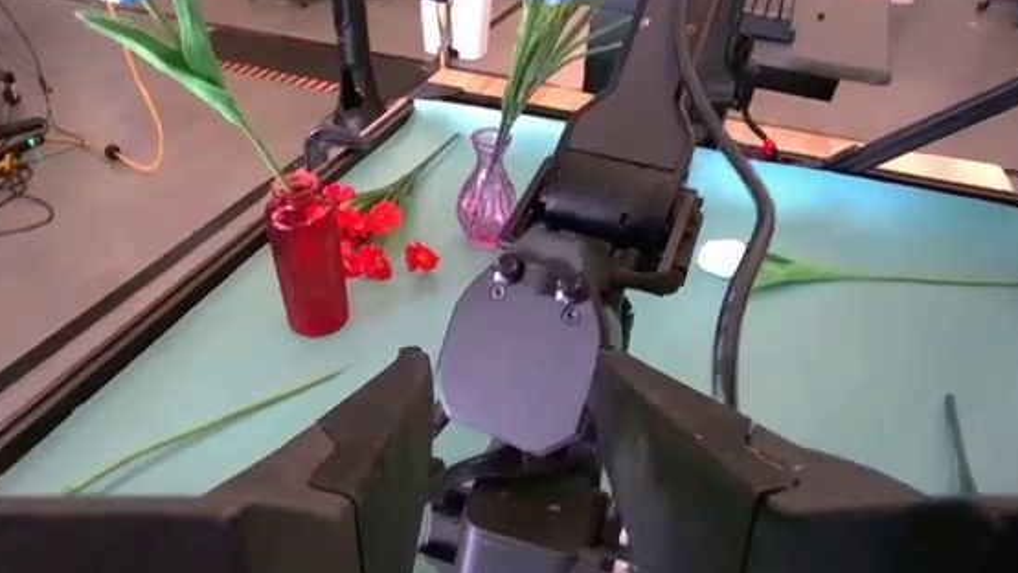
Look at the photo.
After a quarter turn to the left, which edge would the red vase located at (300,210) be closer to, the bottom or top?
Options: bottom | top
bottom
With only leftward moves allowed in the camera's view, which of the red vase located at (300,210) or the purple vase located at (487,190) should be moved to close the gap between them?
Options: the red vase | the purple vase
the purple vase
